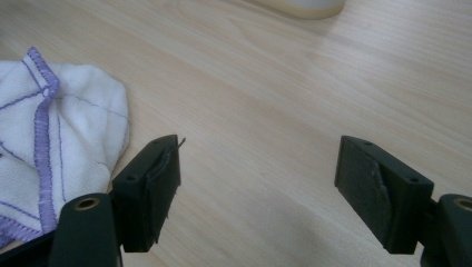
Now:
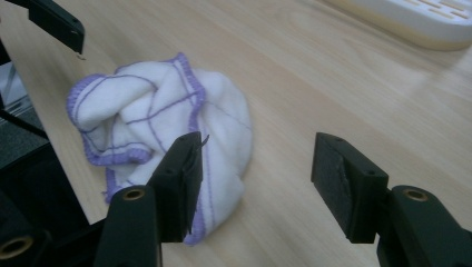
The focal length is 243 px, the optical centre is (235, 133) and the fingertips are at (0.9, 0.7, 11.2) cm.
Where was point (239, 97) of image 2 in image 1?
[114, 86]
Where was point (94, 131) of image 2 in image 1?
out of view
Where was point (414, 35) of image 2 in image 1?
[291, 7]
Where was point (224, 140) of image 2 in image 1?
[84, 131]
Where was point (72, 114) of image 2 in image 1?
out of view
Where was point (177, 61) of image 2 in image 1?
[27, 56]
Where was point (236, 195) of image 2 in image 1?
[96, 183]
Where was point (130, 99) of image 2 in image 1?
out of view
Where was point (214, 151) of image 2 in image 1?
[69, 143]
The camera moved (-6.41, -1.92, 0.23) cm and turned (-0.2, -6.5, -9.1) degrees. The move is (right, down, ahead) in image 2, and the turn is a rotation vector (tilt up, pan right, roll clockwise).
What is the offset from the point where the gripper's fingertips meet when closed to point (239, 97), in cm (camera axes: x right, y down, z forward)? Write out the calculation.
Match in image 1: (114, 86)
Lens distortion: small
Corrected for the turn = (114, 86) rotated by (0.2, 6.5, 9.1) degrees = (155, 72)
Parallax in x = 155 - 239 = -84 px
Pixels from centre = 155 - 235 = -80 px
Depth = (focal length · move right - pixels from centre · move ahead) / parallax = (243 · (-6.41) - (-80) · 0.23) / (-84) = (-1557.63 - (-18.4)) / (-84) = -1539.23 / (-84) = 18.3 cm
Right of the camera = (x - centre x) · depth / focal length = (239 - 235) · 18.3 / 243 = 0.3 cm
Down from the camera = (y - centre y) · depth / focal length = (97 - 133) · 18.3 / 243 = -2.7 cm
From the fingertips = (right, down, depth) - fingertips = (0.3, -2.7, 18.3) - (0.9, 0.7, 11.2) = (-0.6, -3.4, 7.1) cm
Between the fingers? no
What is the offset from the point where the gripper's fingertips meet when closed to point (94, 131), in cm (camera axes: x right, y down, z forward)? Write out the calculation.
Match in image 1: out of view, so can't triangulate
Depth ≈ 14.8 cm
Right of the camera = (x - centre x) · depth / focal length = (94 - 235) · 14.8 / 243 = -8.6 cm
Down from the camera = (y - centre y) · depth / focal length = (131 - 133) · 14.8 / 243 = -0.1 cm
From the fingertips = (right, down, depth) - fingertips = (-8.6, -0.1, 14.8) - (0.9, 0.7, 11.2) = (-9.5, -0.8, 3.6) cm
Between the fingers? no
